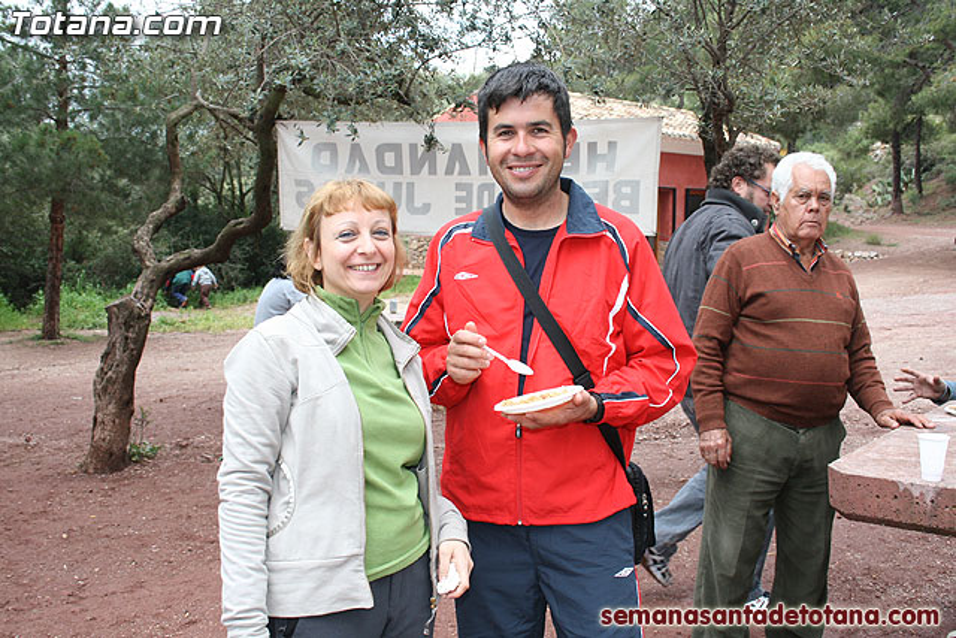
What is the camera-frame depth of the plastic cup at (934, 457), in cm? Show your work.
Opposite edges: (934, 433), (931, 482)
Physical span parallel to the image plane: about 13.4 cm
Span in pixels = sqrt((934 - 931)^2 + (482 - 433)^2) = 49 px
Focal length: about 800 px
Distance = focal length * physical span / span in pixels = 800 * 13.4 / 49 = 218.8 cm
